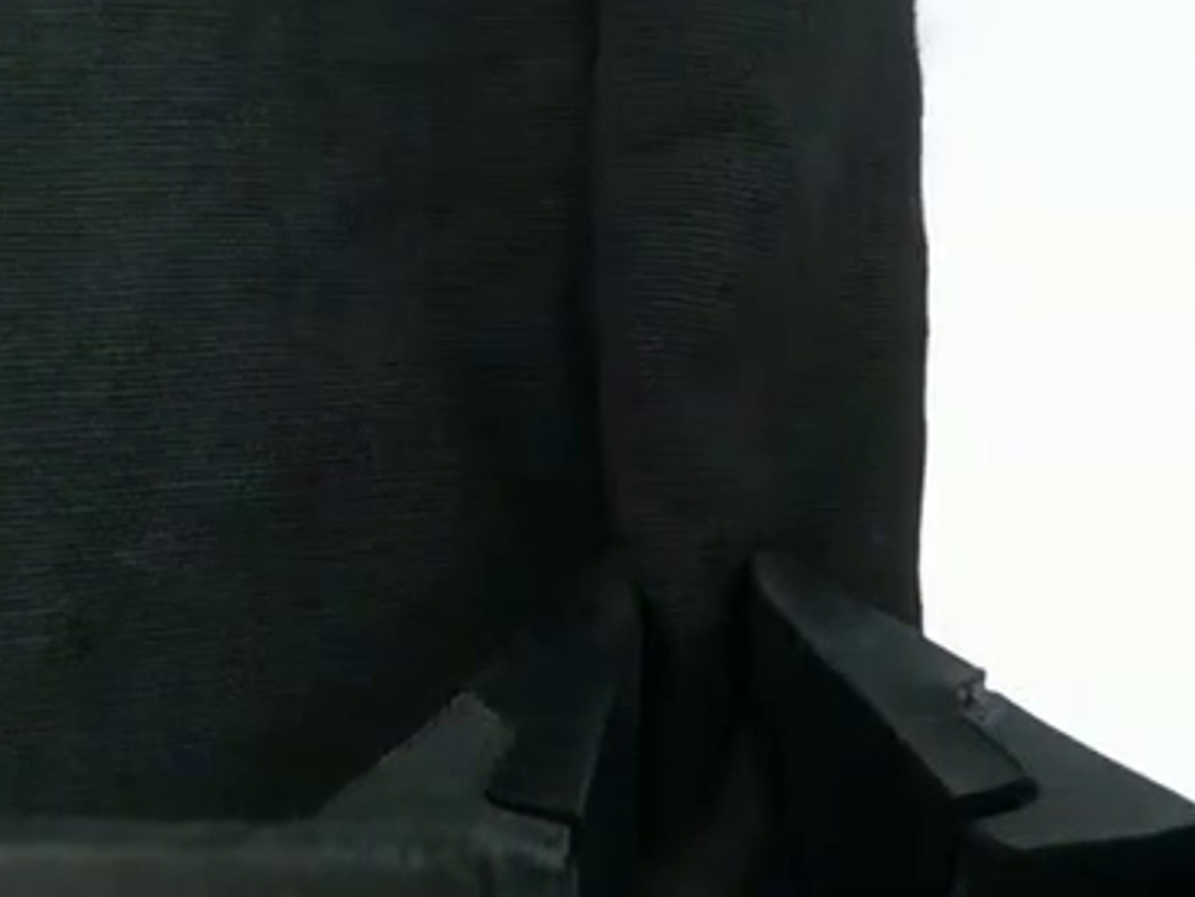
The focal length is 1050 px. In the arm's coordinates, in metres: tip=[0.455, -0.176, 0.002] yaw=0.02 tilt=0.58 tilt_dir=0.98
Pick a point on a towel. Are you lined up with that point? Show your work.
Towel: pixel (678, 574)
Spot straight below the gripper: (685, 621)
Offset right in the image ≈ -0.005 m
Offset up in the image ≈ 0.005 m
Image right, in the arm's axes = (cos(yaw), sin(yaw)) = (cos(0.02), sin(0.02)) = (1.000, 0.020)
Image up, in the arm's axes = (-sin(yaw), cos(yaw)) = (-0.020, 1.000)
Move = offset right × image right + offset up × image up = -0.005 × (1.000, 0.020) + 0.005 × (-0.020, 1.000) = (-0.005, 0.005) m
Goal = tip + move = (0.455, -0.176) + (-0.005, 0.005) = (0.450, -0.171) m
Distance to move = √((-0.005)² + 0.005²) = 0.007 m
Lined up (within 0.02 m)? 0.007 < 0.02, so yes
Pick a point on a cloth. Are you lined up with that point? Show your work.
Cloth: pixel (684, 655)
Spot straight below the gripper: (685, 621)
Offset right in the image ≈ -0.004 m
Offset up in the image ≈ -0.003 m
Image right, in the arm's axes = (cos(yaw), sin(yaw)) = (cos(0.02), sin(0.02)) = (1.000, 0.020)
Image up, in the arm's axes = (-sin(yaw), cos(yaw)) = (-0.020, 1.000)
Move = offset right × image right + offset up × image up = -0.004 × (1.000, 0.020) + (-0.003) × (-0.020, 1.000) = (-0.004, -0.003) m
Goal = tip + move = (0.455, -0.176) + (-0.004, -0.003) = (0.451, -0.179) m
Distance to move = √((-0.004)² + (-0.003)²) = 0.005 m
Lined up (within 0.02 m)? 0.005 < 0.02, so yes
